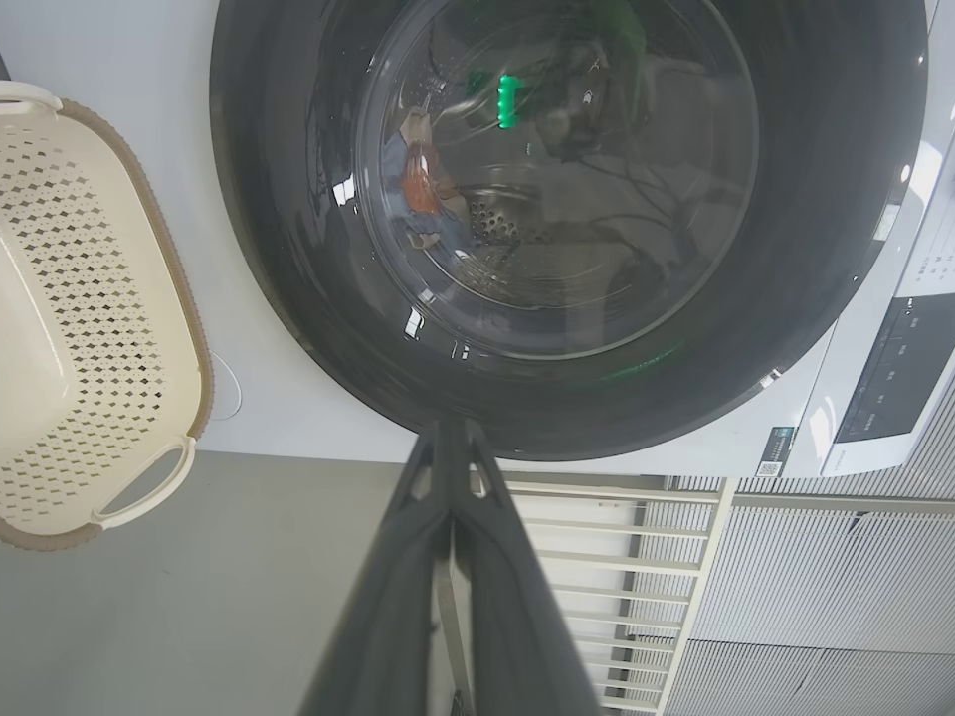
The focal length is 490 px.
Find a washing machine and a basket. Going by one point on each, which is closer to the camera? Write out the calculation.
Washing machine: pixel (617, 225), depth ≈ 38.7 cm
Basket: pixel (20, 374), depth ≈ 42.7 cm
Compare the depths: 38.7 < 42.7
Answer: washing machine
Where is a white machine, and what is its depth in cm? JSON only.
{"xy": [838, 419], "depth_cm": 43.4}
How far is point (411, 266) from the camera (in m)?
0.440
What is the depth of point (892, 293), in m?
0.371
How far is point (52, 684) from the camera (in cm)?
42.3
